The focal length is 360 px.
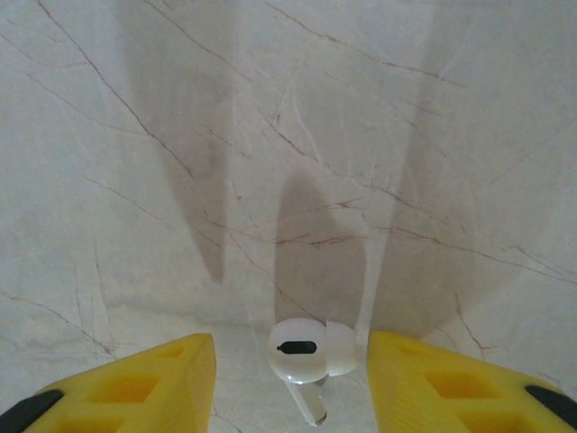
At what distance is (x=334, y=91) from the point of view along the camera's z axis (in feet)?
0.250

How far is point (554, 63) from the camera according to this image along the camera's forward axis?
0.067 m

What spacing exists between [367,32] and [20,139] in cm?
9.3

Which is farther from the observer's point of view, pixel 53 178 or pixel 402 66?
pixel 53 178

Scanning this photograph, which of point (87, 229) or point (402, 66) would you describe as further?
point (87, 229)

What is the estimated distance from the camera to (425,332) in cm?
8.9

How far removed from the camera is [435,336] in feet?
0.290

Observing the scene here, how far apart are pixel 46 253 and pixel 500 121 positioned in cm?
12.4

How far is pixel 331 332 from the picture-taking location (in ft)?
0.293

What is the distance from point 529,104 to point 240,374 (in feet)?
0.324

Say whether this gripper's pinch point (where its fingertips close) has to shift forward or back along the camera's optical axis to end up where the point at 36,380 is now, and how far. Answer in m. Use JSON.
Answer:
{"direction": "forward", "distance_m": 0.030}

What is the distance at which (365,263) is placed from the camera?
86 millimetres

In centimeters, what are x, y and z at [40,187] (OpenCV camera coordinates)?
(-6.9, -0.9, 9.9)

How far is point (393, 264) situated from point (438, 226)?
0.54 inches

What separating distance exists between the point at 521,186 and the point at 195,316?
3.45 inches

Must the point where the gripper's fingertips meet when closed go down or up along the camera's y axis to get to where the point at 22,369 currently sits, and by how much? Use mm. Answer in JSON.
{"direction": "down", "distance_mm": 18}

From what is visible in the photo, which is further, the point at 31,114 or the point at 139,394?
the point at 31,114

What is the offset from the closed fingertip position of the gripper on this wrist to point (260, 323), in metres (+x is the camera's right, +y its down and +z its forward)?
(-0.008, -0.006, 0.005)

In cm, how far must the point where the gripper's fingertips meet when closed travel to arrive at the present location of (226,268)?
2.7

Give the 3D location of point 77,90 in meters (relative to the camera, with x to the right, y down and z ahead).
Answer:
(-0.052, -0.032, 0.088)

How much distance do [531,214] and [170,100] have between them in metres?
0.085

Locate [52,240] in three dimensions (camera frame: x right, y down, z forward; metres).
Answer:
(-0.068, 0.007, 0.104)

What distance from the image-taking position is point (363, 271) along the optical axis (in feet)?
0.286

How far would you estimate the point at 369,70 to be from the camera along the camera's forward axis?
74 millimetres

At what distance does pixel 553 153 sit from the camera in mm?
71
